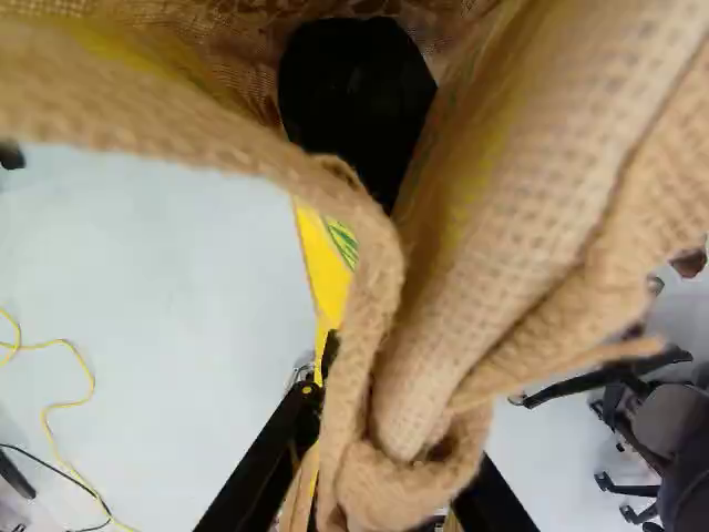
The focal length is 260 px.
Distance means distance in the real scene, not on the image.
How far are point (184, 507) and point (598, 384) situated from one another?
7.069 feet

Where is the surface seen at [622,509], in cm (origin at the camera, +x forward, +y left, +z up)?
(134.8, -140.5, -126.0)

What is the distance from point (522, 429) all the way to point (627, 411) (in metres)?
0.405

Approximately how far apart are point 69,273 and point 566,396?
2.093m

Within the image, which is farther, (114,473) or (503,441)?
(114,473)

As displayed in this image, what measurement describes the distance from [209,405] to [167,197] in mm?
902

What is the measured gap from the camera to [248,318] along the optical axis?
3.416 ft

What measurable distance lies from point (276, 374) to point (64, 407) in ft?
3.564

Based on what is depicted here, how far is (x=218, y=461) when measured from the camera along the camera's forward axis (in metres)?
1.311

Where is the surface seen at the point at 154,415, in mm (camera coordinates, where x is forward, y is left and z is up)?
(1213, 980, -643)

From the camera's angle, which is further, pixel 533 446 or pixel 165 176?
pixel 533 446

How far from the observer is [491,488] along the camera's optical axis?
0.277 ft

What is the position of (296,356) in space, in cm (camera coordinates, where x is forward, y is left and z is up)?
(109.7, 28.2, -32.7)

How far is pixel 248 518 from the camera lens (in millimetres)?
81

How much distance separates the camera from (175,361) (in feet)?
3.651

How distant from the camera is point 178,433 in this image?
125.1 cm

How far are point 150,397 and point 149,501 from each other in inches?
32.28

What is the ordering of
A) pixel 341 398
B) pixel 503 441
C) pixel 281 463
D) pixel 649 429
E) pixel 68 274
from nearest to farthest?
pixel 341 398 → pixel 281 463 → pixel 649 429 → pixel 68 274 → pixel 503 441

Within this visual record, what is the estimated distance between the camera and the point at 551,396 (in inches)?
41.03

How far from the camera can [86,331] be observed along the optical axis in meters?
1.068

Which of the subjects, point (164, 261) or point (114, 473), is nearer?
point (164, 261)

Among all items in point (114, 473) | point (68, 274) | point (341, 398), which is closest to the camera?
point (341, 398)

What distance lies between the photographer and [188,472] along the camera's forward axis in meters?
1.344
